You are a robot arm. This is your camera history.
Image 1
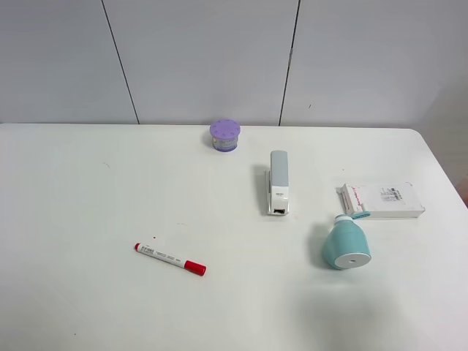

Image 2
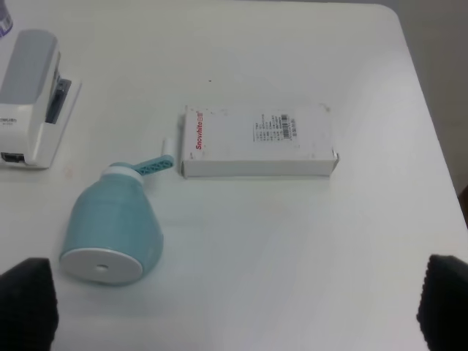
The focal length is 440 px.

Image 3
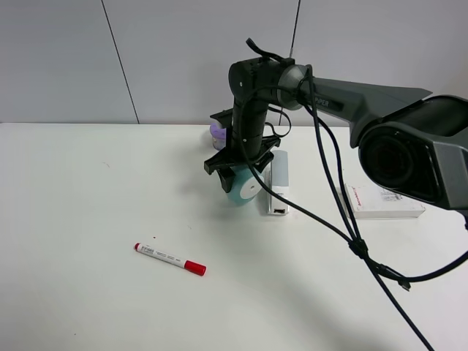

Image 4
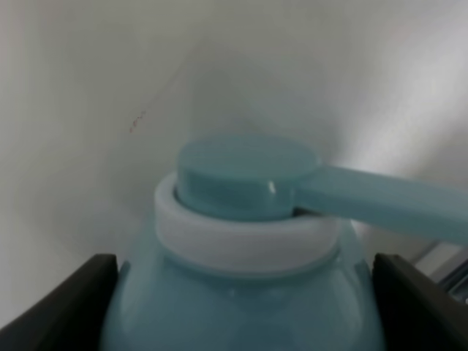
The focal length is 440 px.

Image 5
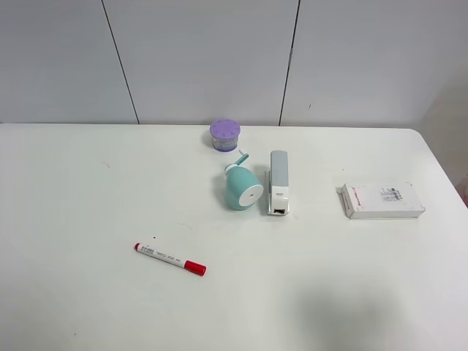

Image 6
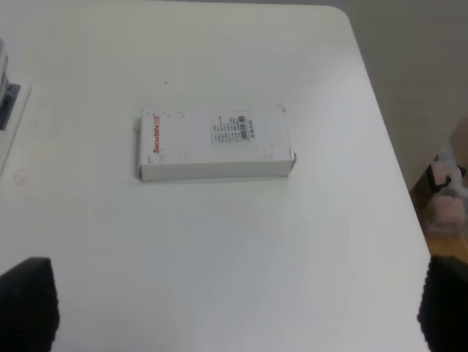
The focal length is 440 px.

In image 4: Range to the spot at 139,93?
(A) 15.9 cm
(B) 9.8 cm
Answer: (A) 15.9 cm
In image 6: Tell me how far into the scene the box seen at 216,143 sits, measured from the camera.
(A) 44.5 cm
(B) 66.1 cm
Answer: (A) 44.5 cm
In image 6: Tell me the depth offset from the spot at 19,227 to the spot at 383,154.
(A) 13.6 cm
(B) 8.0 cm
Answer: (B) 8.0 cm
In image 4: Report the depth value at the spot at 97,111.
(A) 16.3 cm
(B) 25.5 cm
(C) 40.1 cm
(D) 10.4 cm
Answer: (A) 16.3 cm
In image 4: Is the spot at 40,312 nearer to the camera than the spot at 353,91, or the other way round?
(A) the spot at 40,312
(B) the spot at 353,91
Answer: (A) the spot at 40,312
